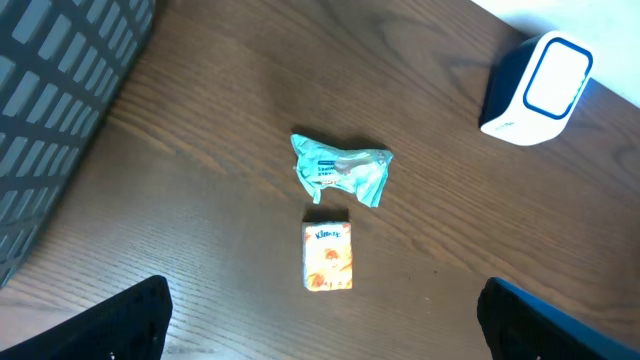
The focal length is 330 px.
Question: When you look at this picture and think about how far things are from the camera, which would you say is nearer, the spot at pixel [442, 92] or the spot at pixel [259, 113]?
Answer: spot at pixel [259, 113]

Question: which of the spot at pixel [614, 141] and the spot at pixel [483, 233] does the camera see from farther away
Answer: spot at pixel [614, 141]

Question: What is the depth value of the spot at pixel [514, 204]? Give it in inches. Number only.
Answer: 18.2

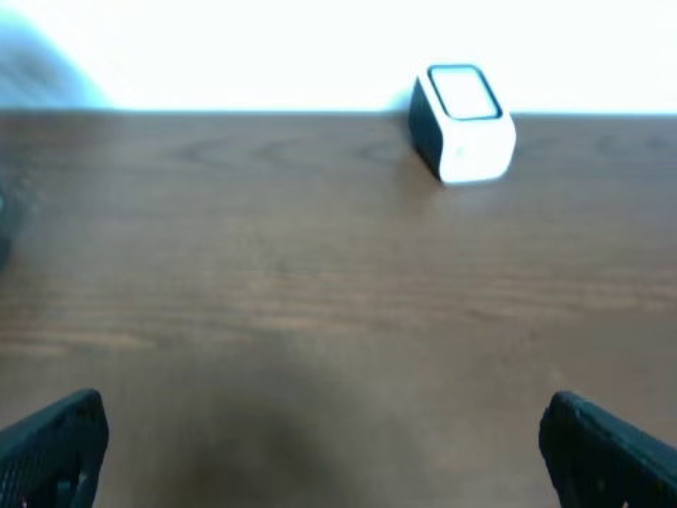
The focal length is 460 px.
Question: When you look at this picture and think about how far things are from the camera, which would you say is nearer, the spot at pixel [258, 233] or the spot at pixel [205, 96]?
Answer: spot at pixel [258, 233]

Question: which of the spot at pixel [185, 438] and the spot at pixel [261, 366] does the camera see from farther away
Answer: spot at pixel [261, 366]

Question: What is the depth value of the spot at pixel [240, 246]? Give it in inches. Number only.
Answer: 16.1

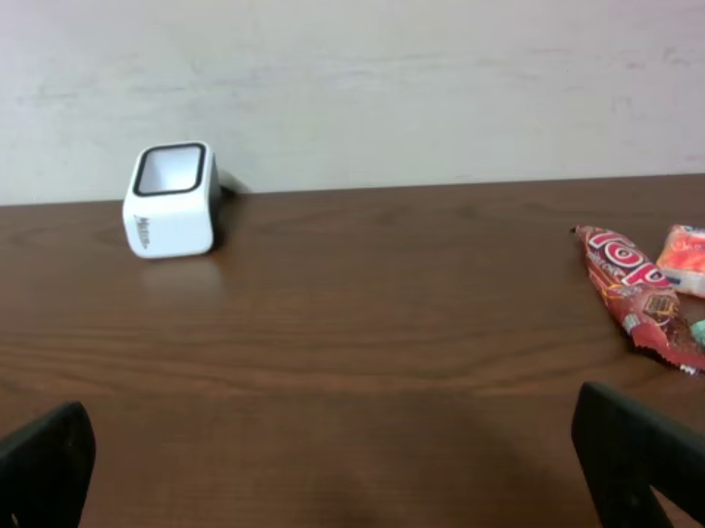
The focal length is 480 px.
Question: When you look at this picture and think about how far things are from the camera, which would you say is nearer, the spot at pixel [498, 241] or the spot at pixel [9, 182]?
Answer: spot at pixel [498, 241]

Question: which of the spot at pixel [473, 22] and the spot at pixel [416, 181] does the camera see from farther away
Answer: spot at pixel [416, 181]

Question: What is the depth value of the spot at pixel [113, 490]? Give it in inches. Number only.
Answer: 10.4

